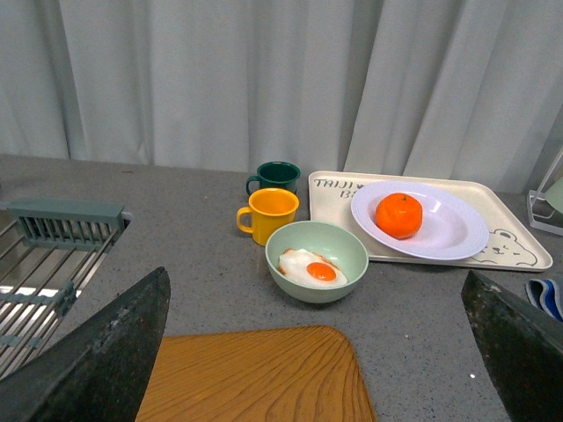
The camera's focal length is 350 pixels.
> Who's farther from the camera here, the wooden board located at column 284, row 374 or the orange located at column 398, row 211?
orange
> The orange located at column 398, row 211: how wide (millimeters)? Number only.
71
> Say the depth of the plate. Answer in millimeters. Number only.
606
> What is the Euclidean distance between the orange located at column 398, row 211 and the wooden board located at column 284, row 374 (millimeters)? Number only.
315
